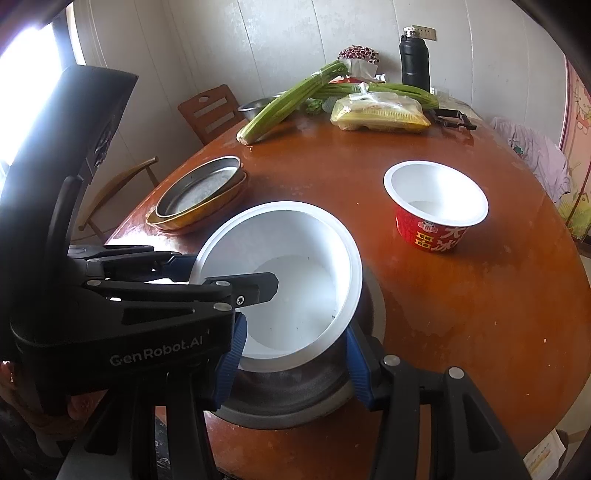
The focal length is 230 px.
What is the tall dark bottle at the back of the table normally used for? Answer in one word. Drinking
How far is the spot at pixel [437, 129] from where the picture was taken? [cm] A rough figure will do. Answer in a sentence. The range from the camera to the spot at pixel [437, 129] is 39 centimetres.
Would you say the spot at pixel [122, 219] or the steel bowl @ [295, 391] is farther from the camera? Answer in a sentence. As for the spot at pixel [122, 219] and the steel bowl @ [295, 391], the farther away is the spot at pixel [122, 219].
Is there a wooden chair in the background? Yes, there is.
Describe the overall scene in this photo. A gripper holds a white bowl over a metal dish on a polished reddish-brown table. Other dishes, a red-and-white paper tub, a long green vegetable, a plastic-wrapped package and a dark bottle are also on the table. Wooden chairs stand near a pale wall in the background.
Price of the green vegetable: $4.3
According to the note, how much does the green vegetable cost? $4.3
